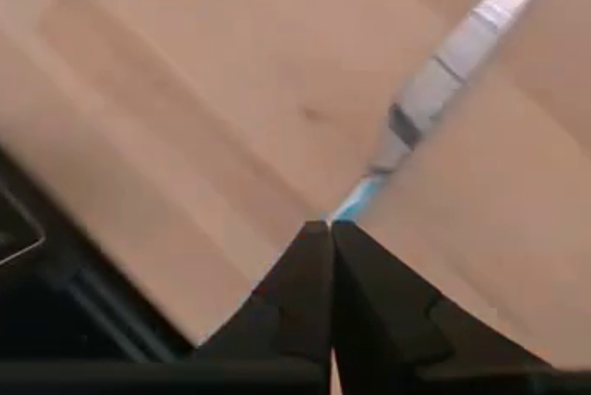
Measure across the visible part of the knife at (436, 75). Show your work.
Physical size ~ 1.7 cm
Opposite edges: (424, 66), (458, 93)
Size in pixels = sqrt((458 - 424)**2 + (93 - 66)**2) = 43 px
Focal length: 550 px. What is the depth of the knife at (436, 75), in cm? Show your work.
Depth = focal length * physical size / size in pixels = 550 * 1.7 / 43 = 21.7 cm
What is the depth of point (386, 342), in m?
0.066
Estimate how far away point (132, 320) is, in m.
0.270
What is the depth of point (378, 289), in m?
0.075
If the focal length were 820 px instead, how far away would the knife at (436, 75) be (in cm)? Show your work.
Depth = focal length * physical size / size in pixels = 820 * 1.7 / 43 = 32.4 cm
